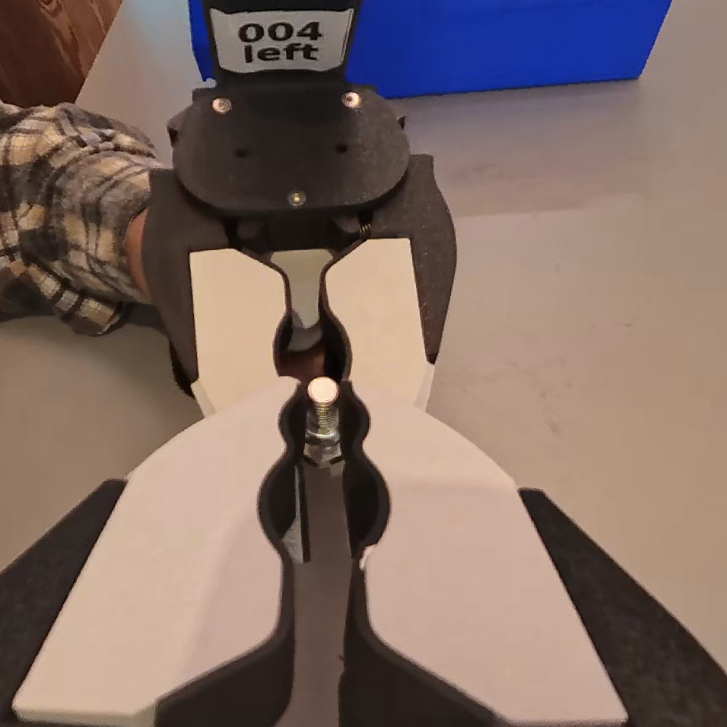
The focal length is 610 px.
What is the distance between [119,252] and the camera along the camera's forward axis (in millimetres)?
291

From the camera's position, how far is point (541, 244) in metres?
0.353

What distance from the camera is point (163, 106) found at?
0.467m

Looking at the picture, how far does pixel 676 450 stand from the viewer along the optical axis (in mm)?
273

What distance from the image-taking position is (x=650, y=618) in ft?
0.243

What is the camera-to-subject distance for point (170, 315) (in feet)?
0.561

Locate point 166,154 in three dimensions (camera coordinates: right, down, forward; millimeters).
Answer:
(-138, -141, 434)

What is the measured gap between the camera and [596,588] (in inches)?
3.07

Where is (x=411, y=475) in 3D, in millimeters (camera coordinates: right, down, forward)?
(7, 18, 97)

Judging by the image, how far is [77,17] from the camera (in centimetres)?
69.2

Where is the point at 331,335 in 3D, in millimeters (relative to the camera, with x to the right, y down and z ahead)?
(-10, -7, 182)

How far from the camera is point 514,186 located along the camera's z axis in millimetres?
382
